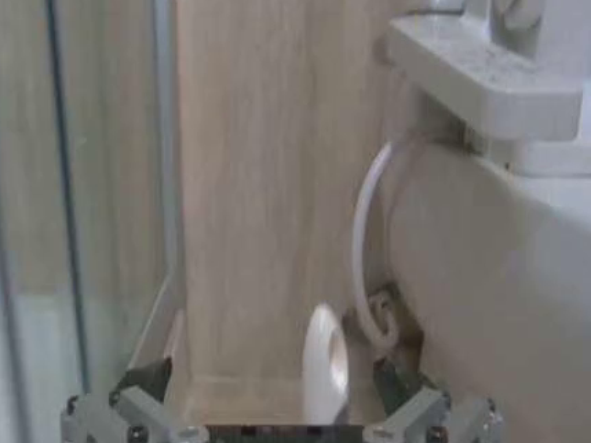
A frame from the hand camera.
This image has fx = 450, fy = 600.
the spot at 488,271 depth (millimetres): 466
farthest of the spot at 407,32 and the spot at 385,234: spot at 385,234
distance the spot at 413,147 to the spot at 21,200 (millimetres): 474
the spot at 413,147 depth from viewpoint (millimetres): 617
viewer distance to the spot at 47,219 (millimetres): 356
the spot at 324,125 camera range (millimetres): 761
lens-to-spot at 21,200 distance (millimetres): 331
